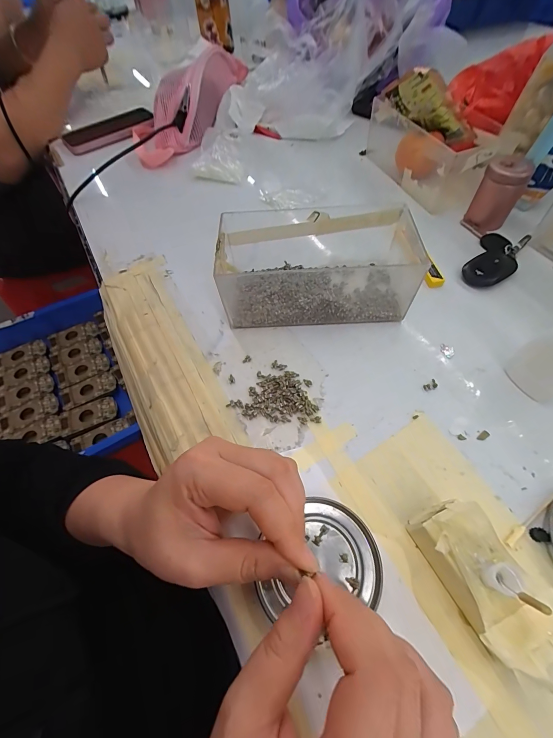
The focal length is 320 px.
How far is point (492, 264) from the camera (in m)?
0.342
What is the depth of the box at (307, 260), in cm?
31.7
